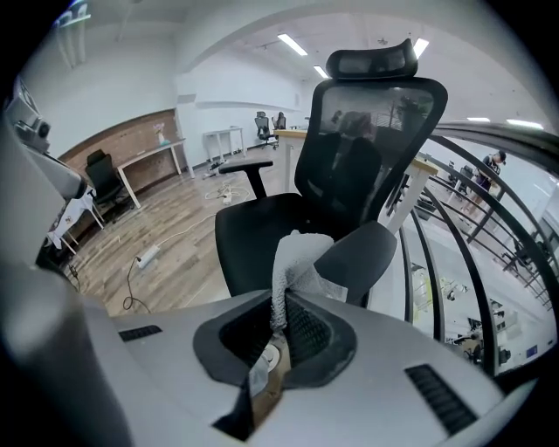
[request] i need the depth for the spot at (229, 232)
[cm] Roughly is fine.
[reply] 49 cm
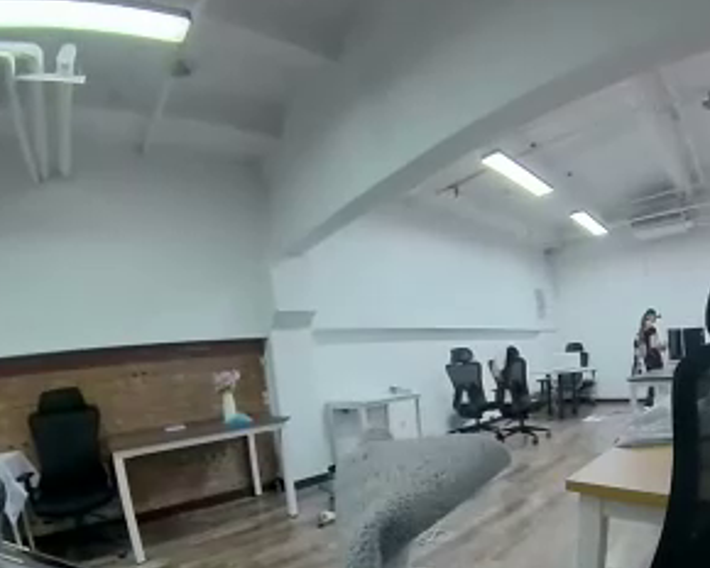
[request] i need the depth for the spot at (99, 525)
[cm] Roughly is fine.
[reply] 202 cm
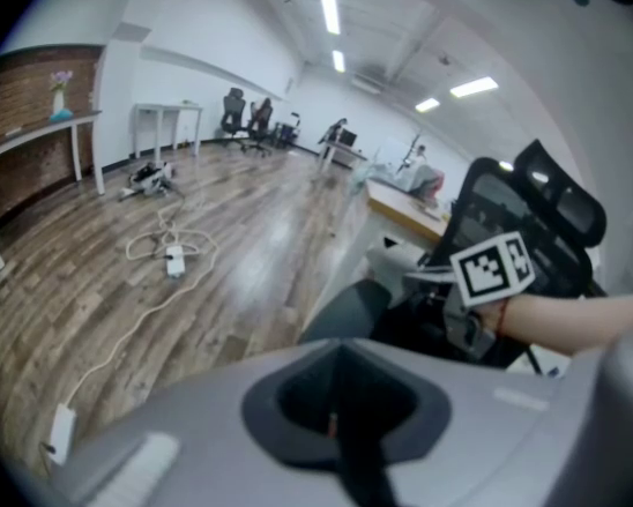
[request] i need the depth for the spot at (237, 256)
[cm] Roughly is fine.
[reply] 112 cm
